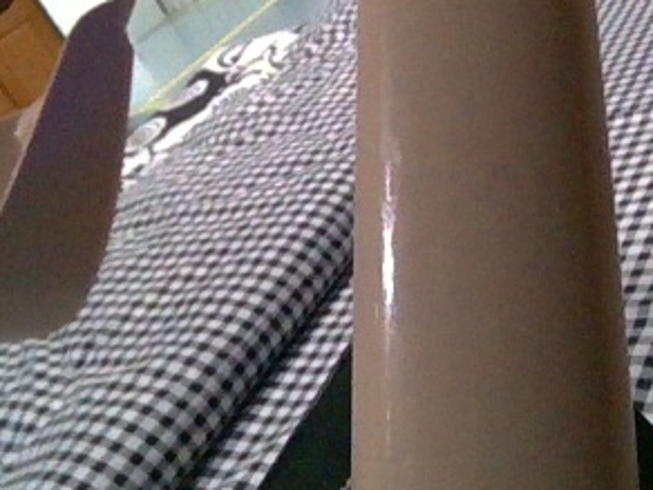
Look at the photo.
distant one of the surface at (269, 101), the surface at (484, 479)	surface at (269, 101)
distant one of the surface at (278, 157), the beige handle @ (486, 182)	surface at (278, 157)
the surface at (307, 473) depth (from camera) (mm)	78
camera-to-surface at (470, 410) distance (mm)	69
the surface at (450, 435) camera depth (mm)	69
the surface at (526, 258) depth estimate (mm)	71
